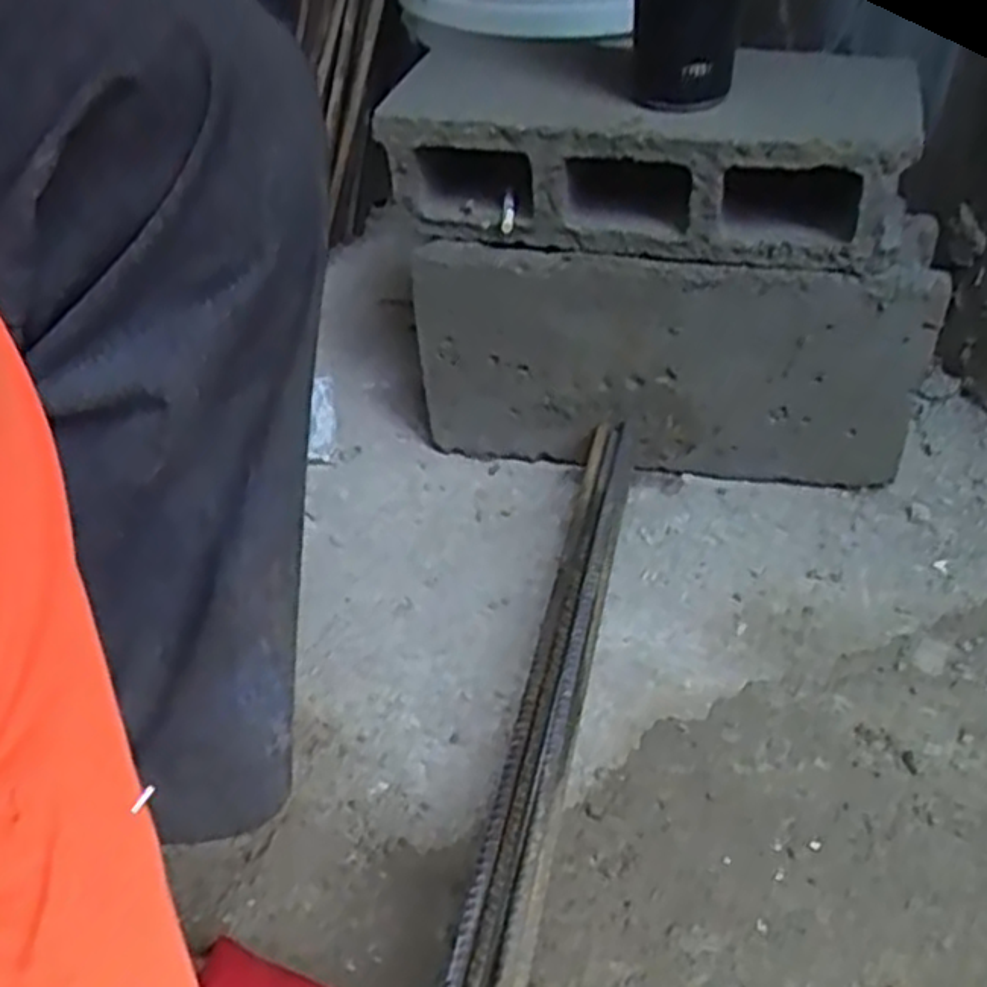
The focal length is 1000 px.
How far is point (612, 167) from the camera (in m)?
0.78
